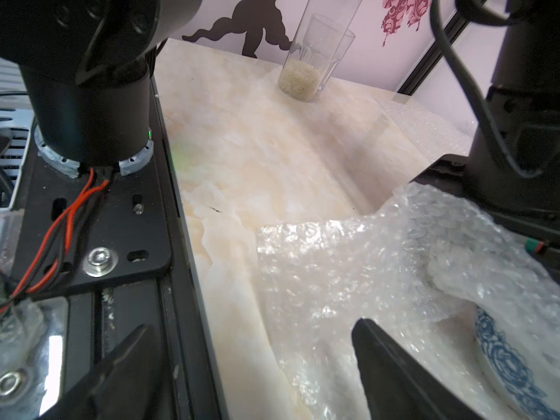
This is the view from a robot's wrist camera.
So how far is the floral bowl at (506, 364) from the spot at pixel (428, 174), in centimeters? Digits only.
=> 11.9
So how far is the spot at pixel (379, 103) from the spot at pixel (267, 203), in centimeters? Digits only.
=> 49.5
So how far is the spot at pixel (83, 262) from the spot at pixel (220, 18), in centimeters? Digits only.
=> 47.4
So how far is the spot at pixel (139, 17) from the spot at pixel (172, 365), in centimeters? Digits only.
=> 14.0
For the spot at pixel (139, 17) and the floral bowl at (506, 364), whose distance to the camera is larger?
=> floral bowl at (506, 364)
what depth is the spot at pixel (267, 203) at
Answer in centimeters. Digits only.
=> 21.3
